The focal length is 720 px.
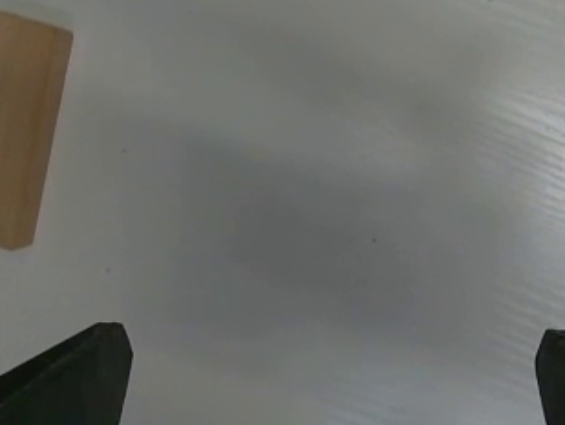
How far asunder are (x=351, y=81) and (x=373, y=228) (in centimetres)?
5.6

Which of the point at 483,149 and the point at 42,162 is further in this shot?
the point at 42,162

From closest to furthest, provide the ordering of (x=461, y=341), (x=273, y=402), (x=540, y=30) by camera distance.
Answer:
(x=540, y=30)
(x=461, y=341)
(x=273, y=402)

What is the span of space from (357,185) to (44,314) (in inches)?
5.67

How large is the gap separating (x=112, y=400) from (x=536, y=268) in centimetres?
17.6

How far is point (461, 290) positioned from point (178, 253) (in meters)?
0.11

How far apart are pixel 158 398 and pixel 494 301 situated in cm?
14.4

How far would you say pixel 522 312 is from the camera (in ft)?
0.87

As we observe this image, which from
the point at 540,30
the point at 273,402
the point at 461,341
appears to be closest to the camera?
the point at 540,30

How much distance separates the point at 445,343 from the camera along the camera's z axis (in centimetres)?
27.3

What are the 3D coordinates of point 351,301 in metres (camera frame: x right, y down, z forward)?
(0.027, 0.035, 0.280)

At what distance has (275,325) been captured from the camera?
0.945 feet

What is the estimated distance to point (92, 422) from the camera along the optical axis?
130 mm

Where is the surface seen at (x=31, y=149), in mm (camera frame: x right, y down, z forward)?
(-97, -24, 289)

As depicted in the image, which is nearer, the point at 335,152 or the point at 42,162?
the point at 335,152

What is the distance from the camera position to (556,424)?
13.2 cm

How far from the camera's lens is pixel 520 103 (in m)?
0.26

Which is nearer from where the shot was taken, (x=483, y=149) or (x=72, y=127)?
(x=483, y=149)

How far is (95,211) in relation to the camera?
29.9cm

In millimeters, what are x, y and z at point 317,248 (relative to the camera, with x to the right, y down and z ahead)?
(14, 14, 280)

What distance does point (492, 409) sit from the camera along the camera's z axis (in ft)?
0.89

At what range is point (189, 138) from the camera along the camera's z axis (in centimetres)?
28.7

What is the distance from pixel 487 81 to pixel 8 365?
23.2cm
